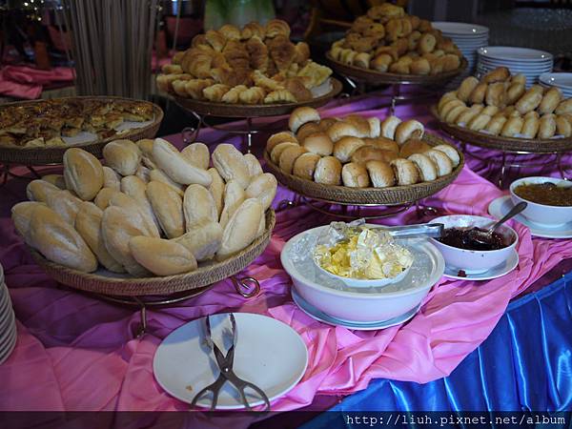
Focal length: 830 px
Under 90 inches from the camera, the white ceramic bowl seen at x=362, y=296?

Yes

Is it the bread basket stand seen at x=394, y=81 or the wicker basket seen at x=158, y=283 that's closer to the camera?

wicker basket

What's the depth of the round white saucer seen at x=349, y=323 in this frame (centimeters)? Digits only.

141.6

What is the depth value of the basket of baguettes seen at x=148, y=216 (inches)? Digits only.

54.6

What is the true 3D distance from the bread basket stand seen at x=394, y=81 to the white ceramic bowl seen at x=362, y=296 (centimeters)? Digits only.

113.9

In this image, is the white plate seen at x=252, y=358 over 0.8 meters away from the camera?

Yes

